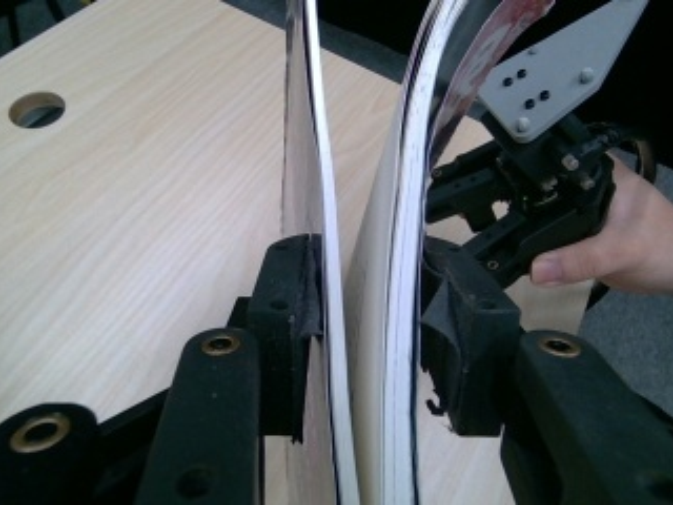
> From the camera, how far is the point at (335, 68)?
Roughly 498 mm from the viewpoint.
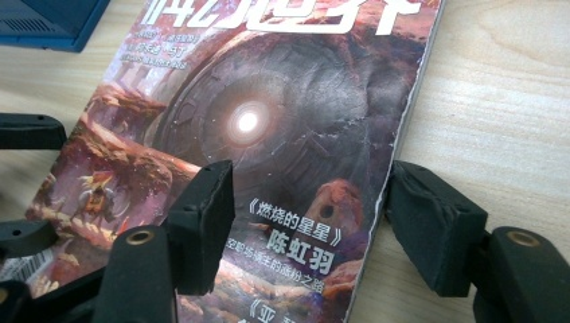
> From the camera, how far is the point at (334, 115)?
Roughly 117 mm from the viewpoint.
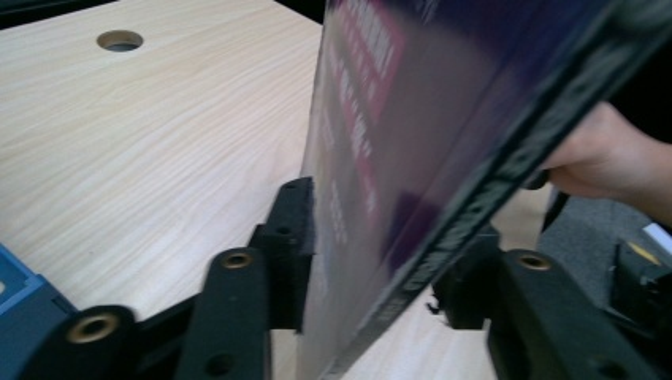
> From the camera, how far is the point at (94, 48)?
Roughly 393 mm from the viewpoint.
